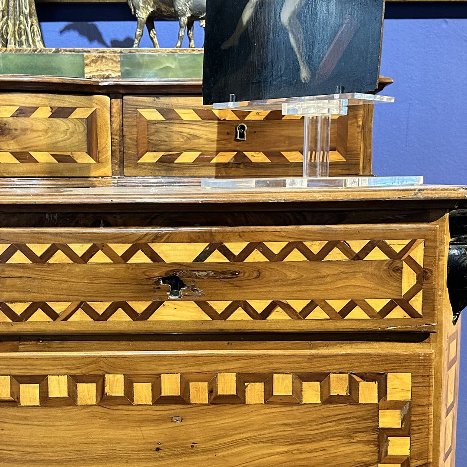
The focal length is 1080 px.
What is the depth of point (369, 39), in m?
0.998
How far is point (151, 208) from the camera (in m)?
0.964
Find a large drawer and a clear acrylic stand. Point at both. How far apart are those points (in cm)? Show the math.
Large drawer: pixel (178, 278), depth ≈ 97.5 cm
Clear acrylic stand: pixel (312, 143), depth ≈ 109.1 cm
Difference across the image ≈ 20.2 cm
Depth difference = 109.1 − 97.5 = 11.6 cm
Straight-line distance = √(difference across the image² + depth difference²) = √(20.2² + 11.6²) = 23.3 cm
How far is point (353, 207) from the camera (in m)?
0.962
